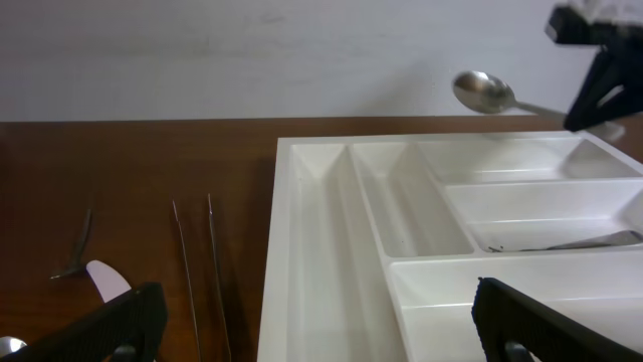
(1) Which direction, right or left, gets the white tray at x=396, y=205 over to the thin metal utensil at x=76, y=266?
Solution: Left.
(2) Tell me whether the white tray at x=396, y=205 needs to go down or up in the image to reach the thin metal utensil at x=76, y=266.
Solution: Down.
